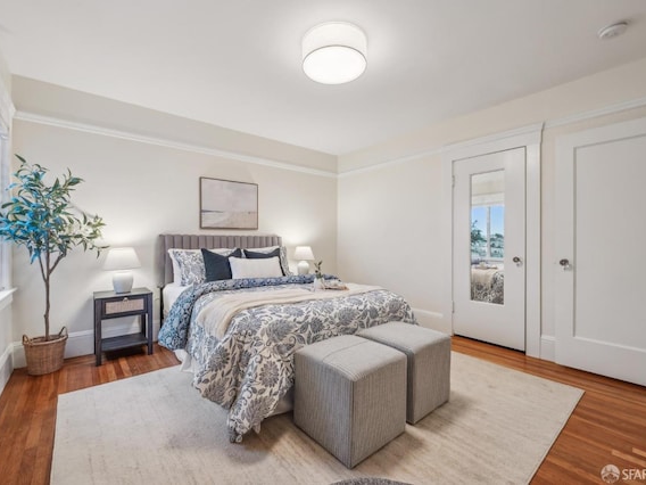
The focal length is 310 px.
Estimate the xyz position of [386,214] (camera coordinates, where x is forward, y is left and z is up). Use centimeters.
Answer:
(460, -91, 41)

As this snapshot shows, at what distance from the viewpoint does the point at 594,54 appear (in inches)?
100

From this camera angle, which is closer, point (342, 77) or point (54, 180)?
point (342, 77)

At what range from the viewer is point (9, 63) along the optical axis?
101 inches

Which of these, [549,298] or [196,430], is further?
[549,298]

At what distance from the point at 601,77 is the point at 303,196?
139 inches

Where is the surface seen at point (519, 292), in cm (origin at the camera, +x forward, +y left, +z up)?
(334, -203, -51)

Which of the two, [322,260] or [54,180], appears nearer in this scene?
[54,180]

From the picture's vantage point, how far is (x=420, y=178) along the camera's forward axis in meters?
4.20

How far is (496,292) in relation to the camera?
3525 millimetres

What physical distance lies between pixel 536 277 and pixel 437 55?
231 centimetres

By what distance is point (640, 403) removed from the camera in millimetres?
2323

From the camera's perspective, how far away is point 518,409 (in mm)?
2190

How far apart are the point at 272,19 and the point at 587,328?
359cm

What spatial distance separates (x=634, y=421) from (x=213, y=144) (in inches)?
181

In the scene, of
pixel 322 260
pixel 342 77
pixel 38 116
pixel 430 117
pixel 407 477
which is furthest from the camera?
pixel 322 260

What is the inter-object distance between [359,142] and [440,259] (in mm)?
2067

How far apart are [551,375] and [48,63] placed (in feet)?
16.5

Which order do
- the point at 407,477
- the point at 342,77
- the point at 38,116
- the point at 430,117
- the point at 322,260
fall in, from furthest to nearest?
the point at 322,260 > the point at 430,117 > the point at 38,116 > the point at 342,77 > the point at 407,477

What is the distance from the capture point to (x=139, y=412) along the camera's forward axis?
6.77ft

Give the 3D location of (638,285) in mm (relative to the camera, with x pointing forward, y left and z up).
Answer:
(2633, -2556, -346)

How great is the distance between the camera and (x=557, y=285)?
305 cm

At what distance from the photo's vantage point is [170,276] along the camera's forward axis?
3512 mm
